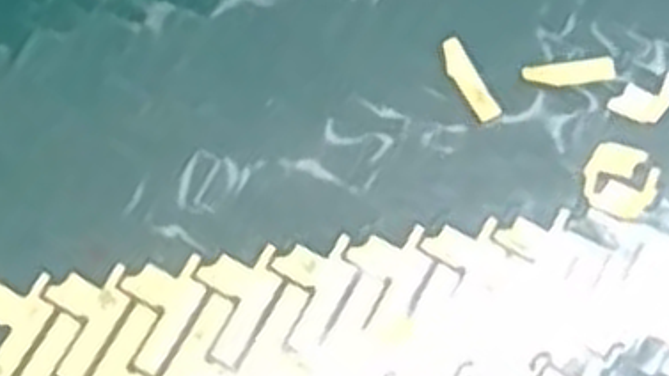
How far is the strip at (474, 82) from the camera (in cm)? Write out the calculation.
Edges: (443, 41), (493, 123)
True span ≈ 2.3 cm
Span in the image = √((493 - 443)² + (123 - 41)²) = 96 px
Focal length ≈ 1270 px
Distance = focal length × true span / span in the image = 1270 × 2.3 / 96 = 30.4 cm
